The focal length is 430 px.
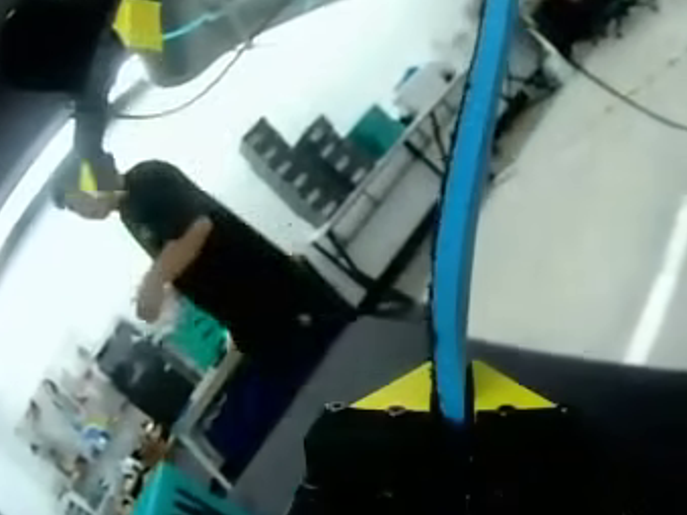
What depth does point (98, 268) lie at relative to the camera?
9.032 ft

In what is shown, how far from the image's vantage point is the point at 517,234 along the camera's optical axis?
2162 mm

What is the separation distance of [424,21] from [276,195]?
198.3 cm

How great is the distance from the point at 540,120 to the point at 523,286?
1799 millimetres

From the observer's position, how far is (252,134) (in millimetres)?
2568

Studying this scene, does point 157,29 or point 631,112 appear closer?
point 157,29

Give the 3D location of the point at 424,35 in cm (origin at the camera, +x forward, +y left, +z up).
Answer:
(326.7, -62.4, 189.2)

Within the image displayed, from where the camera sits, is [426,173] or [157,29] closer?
[157,29]

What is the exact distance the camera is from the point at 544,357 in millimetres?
314

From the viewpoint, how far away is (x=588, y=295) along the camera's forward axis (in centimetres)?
139.0

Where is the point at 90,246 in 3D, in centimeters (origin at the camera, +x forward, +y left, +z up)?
(274.8, 188.2, 1.2)

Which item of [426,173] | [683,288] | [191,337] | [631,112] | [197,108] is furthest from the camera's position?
[426,173]

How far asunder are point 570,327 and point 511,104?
2.754 metres

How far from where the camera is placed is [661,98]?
1663mm

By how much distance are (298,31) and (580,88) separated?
89.47 inches

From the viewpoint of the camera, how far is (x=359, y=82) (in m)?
3.138

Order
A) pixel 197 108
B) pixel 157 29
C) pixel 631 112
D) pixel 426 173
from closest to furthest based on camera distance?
pixel 157 29, pixel 631 112, pixel 197 108, pixel 426 173

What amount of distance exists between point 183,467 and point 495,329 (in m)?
2.548

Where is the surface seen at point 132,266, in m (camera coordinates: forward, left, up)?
(2.800, 1.519, -0.107)

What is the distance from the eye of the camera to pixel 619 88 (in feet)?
7.058

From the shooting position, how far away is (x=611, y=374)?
9.48 inches

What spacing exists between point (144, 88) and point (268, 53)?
1.017 meters

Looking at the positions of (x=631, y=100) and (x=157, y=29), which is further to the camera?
(x=631, y=100)
